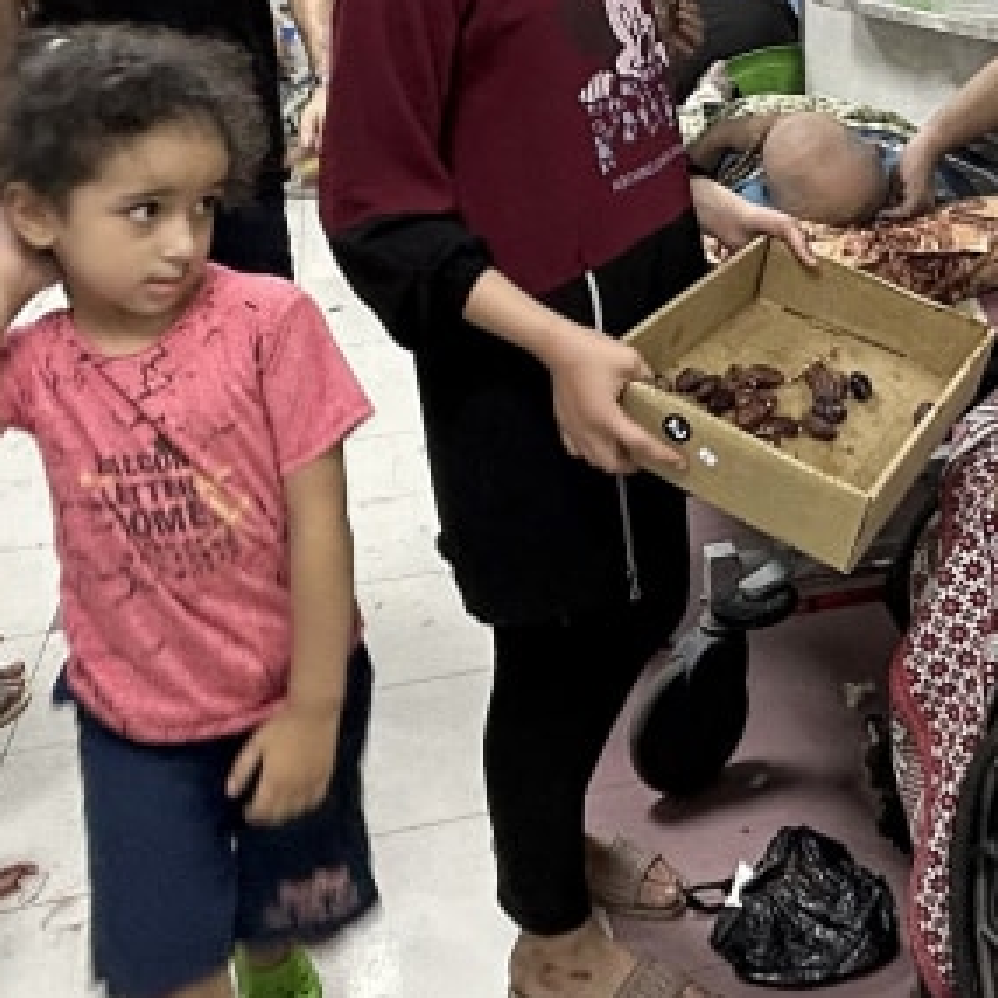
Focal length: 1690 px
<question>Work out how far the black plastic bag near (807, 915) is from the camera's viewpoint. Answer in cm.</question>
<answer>~184.1 centimetres.</answer>
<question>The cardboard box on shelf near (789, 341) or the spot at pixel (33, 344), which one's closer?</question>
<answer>The spot at pixel (33, 344).</answer>
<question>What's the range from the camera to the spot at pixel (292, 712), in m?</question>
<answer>~1.384 metres.</answer>
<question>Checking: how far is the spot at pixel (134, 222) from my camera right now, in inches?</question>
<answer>~53.1 inches.</answer>
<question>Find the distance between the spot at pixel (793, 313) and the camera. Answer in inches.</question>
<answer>~68.5 inches.</answer>
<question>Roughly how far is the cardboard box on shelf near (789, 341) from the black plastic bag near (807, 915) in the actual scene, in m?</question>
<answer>~0.644 metres.</answer>
